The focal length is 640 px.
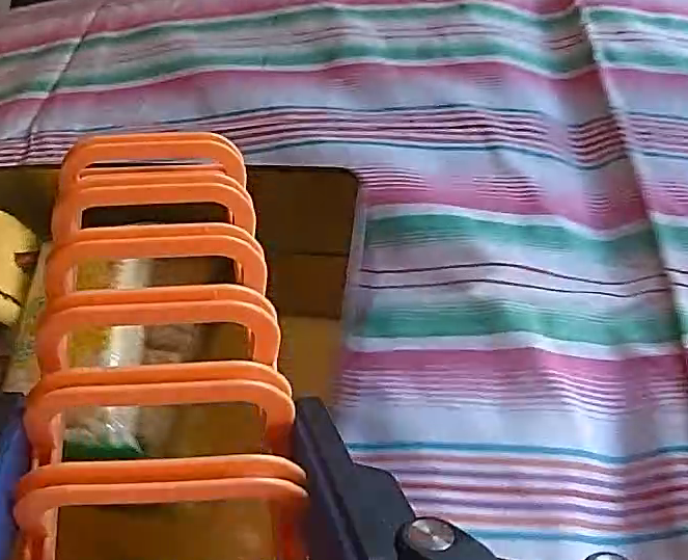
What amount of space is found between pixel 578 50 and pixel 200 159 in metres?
0.287

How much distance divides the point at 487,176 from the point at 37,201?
0.207m

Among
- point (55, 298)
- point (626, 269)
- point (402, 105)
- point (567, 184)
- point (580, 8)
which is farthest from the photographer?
point (580, 8)

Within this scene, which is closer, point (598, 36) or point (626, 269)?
point (626, 269)

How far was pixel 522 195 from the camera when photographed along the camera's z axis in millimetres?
281

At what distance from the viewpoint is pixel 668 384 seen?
0.728 feet

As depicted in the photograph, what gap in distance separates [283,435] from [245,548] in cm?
11.1

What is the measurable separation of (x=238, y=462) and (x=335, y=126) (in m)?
0.241

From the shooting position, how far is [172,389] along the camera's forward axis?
0.328 feet

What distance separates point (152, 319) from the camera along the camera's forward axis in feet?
0.365

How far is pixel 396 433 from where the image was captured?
0.221 m

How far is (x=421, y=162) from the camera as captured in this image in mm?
294

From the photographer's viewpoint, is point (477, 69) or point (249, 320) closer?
point (249, 320)

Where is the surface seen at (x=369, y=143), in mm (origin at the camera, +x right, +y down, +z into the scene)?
(14, -64, 304)

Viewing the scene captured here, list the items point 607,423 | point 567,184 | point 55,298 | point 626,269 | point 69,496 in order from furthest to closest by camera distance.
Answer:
1. point 567,184
2. point 626,269
3. point 607,423
4. point 55,298
5. point 69,496

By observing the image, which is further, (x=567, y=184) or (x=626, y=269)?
(x=567, y=184)

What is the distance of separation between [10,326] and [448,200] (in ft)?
0.630

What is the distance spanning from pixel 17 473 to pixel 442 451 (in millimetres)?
154

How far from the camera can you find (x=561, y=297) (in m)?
0.249

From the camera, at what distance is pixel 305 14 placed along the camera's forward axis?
15.10 inches

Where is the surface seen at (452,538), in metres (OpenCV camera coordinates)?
(0.016, 0.034, 0.081)

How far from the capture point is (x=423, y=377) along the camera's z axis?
23.3cm

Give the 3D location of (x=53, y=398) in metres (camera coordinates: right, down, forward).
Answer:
(-0.047, 0.020, 0.096)
